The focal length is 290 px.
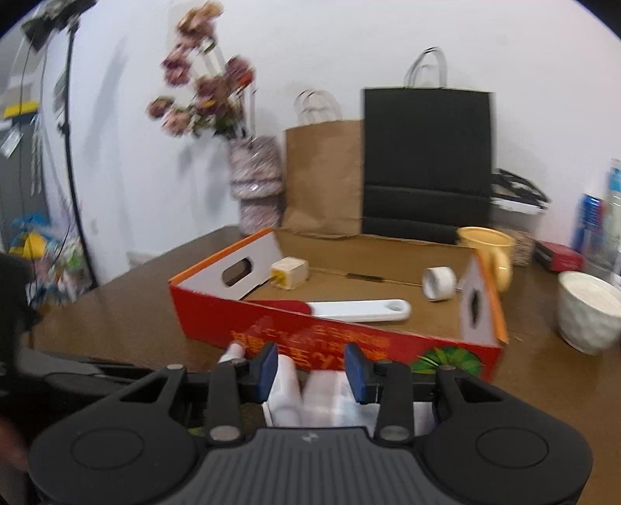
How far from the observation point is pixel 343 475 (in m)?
0.04

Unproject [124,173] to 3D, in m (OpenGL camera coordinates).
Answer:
(-0.829, 0.472, -1.021)

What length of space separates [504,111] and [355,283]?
1.635ft

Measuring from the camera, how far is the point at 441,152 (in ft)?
1.47

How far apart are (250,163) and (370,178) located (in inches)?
10.94

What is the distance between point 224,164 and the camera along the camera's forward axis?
791 millimetres

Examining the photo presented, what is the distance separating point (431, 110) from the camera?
423 millimetres

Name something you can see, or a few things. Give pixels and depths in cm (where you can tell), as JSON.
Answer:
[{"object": "packet", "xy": [329, 396], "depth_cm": 17.7}, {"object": "white bottle", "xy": [285, 389], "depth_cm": 21.5}, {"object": "yellow mug", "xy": [488, 249], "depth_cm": 35.6}, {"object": "white bowl", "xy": [589, 311]}]

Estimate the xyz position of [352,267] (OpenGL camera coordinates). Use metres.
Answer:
(0.064, 0.018, -0.448)

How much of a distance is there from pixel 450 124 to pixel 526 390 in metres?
0.44

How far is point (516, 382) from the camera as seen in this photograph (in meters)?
0.22

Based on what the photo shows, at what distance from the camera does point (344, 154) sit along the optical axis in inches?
22.46

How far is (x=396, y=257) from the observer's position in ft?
1.35

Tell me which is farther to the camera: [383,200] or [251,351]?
[383,200]

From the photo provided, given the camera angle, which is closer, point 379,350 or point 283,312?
point 379,350

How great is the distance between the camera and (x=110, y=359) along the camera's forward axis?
28.1 centimetres

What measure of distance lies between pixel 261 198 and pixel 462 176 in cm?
44.6
